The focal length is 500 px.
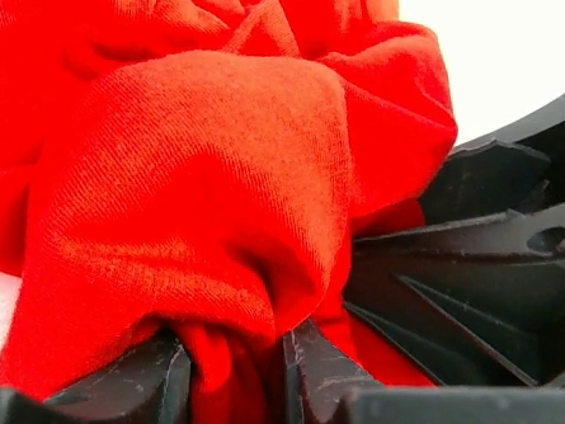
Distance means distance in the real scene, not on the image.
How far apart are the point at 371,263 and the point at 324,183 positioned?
0.143ft

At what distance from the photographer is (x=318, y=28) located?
15.6 cm

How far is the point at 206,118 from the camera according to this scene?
9.6 centimetres

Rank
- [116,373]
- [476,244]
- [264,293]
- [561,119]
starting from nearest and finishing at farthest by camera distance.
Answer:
[116,373], [264,293], [476,244], [561,119]

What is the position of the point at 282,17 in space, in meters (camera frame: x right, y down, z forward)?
(0.000, -0.054, 0.144)

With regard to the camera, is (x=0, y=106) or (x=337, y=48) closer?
(x=0, y=106)

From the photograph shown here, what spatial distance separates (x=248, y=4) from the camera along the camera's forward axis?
0.508ft

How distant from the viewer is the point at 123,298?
0.287ft

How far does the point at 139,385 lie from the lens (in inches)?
3.11

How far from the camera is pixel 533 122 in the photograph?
0.156 metres

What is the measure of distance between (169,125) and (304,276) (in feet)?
0.137

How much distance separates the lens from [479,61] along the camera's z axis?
334 millimetres

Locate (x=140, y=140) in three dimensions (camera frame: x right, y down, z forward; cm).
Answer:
(-2.6, -1.3, 9.2)

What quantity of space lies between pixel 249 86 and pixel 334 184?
29 millimetres

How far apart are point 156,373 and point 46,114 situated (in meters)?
0.076

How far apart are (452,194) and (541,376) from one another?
63 mm

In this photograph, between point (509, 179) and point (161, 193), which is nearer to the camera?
point (161, 193)

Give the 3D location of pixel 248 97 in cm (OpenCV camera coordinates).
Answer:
(-0.7, -2.3, 10.3)

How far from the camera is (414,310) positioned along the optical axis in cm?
15.1

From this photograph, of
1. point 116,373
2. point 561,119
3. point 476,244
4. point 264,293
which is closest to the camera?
point 116,373

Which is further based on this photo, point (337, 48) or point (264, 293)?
point (337, 48)

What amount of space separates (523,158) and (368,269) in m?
0.058

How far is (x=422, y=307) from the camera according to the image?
0.490 ft
